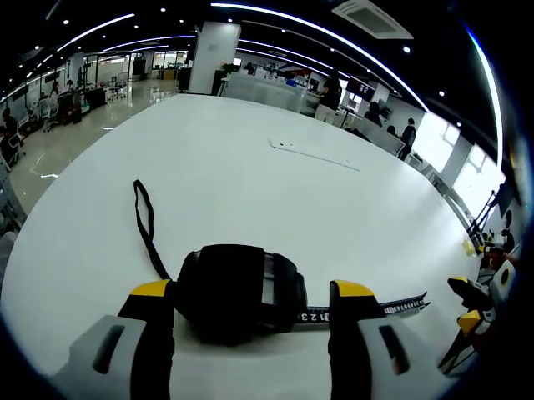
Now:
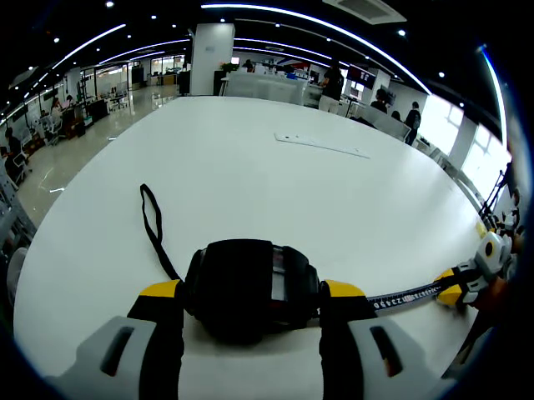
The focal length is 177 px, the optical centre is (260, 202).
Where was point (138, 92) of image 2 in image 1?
[138, 83]
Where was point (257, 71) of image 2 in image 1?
[257, 74]
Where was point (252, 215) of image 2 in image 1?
[243, 220]
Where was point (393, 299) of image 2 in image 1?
hidden
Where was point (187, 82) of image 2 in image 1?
[187, 79]
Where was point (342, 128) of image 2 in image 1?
[336, 139]
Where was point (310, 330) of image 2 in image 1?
[295, 334]
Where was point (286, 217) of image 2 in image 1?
[276, 225]
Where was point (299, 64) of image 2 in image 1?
[299, 71]
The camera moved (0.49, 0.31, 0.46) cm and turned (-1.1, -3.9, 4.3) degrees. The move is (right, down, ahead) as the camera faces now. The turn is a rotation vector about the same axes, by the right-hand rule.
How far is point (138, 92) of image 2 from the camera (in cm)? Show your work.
Same point in image 1: (138, 83)
Lens distortion: too large to triangulate
Depth ≈ 360.9 cm
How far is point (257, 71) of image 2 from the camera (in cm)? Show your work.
Same point in image 1: (257, 74)
Lens distortion: too large to triangulate
Depth ≈ 393.0 cm
